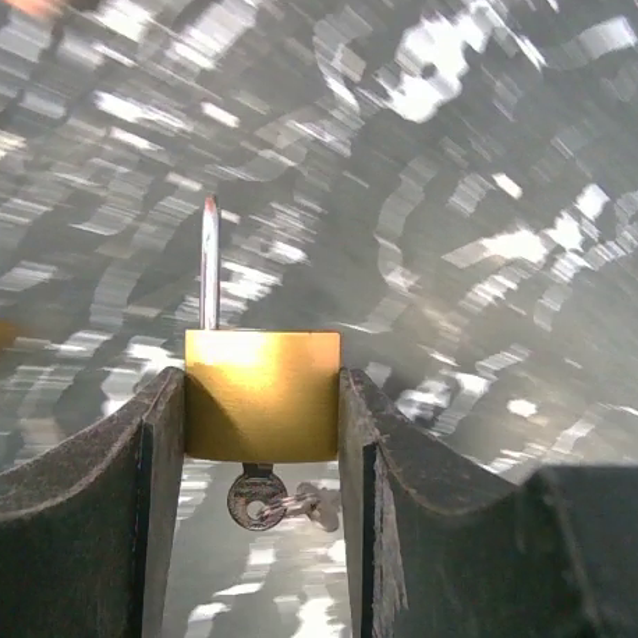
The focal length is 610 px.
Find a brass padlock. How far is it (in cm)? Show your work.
Pixel: (262, 374)
Edge pixels: (263, 330), (263, 463)
Span in pixels = 463 − 330 = 133 px
True span ≈ 3.1 cm
Distance from the camera = focal length × true span ÷ span in pixels = 610 × 3.1 ÷ 133 = 14.2 cm
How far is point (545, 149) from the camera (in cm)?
25.0
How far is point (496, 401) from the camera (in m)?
0.245
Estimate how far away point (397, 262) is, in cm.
26.2
